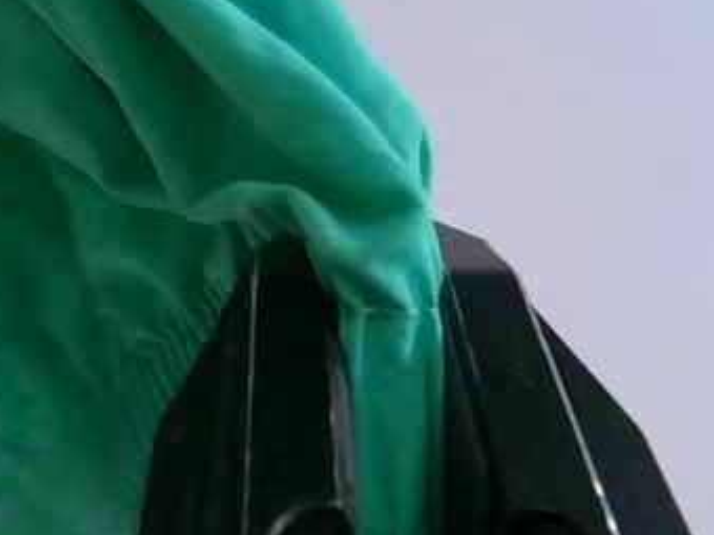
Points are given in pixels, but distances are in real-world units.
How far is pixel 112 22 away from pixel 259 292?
0.100 feet

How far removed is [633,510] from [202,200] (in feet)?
0.15

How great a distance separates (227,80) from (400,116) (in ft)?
0.05

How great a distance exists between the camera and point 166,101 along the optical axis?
7.9cm

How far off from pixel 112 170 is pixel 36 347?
3.9cm

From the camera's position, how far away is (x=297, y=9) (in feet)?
0.24

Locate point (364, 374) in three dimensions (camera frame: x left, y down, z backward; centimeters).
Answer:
(0.0, 0.9, -7.2)

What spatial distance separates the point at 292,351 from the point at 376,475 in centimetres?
1.3

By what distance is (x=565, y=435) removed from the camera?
66 millimetres

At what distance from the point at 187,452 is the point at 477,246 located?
0.03 m

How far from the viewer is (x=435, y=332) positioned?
72mm

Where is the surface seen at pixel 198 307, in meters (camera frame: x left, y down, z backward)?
(0.018, 0.004, -0.095)

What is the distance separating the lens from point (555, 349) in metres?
0.07

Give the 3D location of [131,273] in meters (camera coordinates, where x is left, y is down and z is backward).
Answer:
(0.029, 0.001, -0.104)

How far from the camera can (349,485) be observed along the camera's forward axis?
6.2 centimetres

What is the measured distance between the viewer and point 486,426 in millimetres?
66

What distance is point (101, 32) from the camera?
76 millimetres

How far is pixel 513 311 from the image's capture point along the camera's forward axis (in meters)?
0.07
